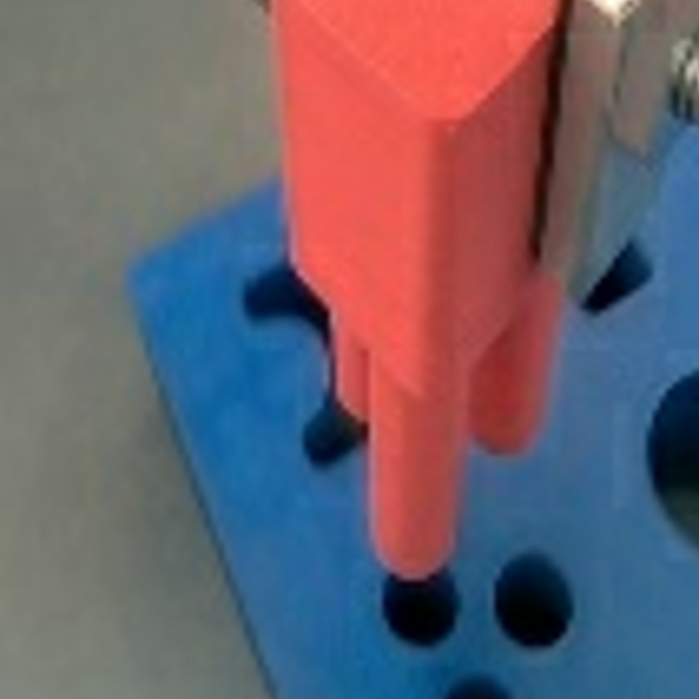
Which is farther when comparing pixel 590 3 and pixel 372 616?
pixel 372 616

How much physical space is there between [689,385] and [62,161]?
0.23 m

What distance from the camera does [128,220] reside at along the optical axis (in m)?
0.37

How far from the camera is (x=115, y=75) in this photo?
397mm

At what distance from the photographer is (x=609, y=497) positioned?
0.836 feet

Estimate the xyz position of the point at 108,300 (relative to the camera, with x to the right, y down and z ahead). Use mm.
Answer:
(-81, -13, 352)

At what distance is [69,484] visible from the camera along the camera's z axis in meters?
0.32

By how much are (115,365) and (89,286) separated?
0.091ft

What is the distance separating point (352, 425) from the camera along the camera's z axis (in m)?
0.30

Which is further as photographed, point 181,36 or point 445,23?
point 181,36

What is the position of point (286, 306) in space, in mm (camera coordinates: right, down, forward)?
(-18, -10, 303)

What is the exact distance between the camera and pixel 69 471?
1.065 ft

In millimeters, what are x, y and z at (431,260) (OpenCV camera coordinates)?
(10, -8, 122)

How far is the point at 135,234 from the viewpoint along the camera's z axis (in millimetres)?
363

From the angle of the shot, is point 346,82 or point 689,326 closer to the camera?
point 346,82

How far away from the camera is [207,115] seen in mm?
385

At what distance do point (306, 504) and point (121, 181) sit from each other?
0.15 m

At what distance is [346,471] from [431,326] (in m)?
0.14

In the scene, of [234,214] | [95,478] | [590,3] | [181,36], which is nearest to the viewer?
[590,3]

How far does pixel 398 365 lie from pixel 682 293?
165mm

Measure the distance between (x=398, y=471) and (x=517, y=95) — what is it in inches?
2.50

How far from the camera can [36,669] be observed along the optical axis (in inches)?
11.74

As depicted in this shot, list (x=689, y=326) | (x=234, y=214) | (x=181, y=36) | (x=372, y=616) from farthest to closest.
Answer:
(x=181, y=36), (x=234, y=214), (x=689, y=326), (x=372, y=616)
